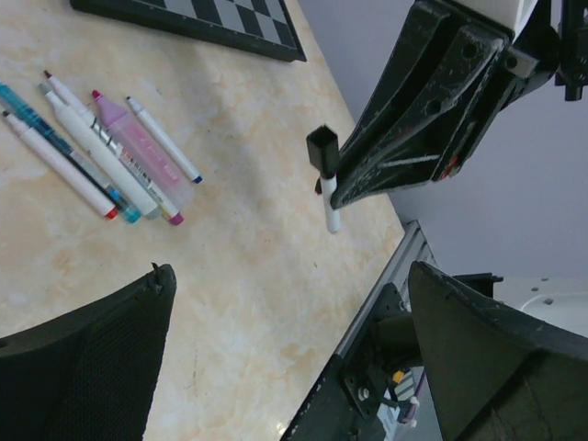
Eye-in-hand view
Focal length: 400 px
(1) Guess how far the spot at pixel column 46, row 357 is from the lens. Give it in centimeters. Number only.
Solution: 6.8
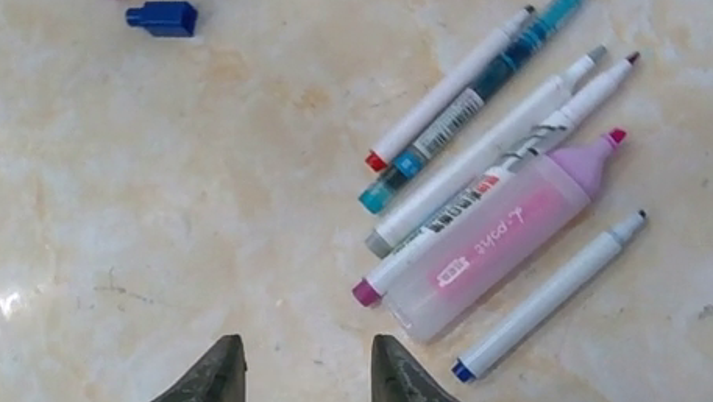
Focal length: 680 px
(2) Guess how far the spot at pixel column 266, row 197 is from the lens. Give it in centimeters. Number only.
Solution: 28.6
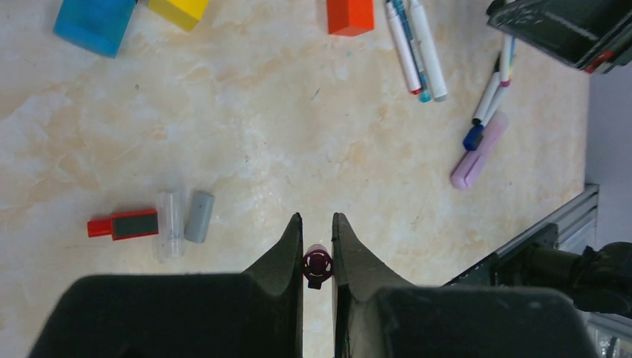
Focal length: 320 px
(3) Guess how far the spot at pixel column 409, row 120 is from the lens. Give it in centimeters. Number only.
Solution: 31.1
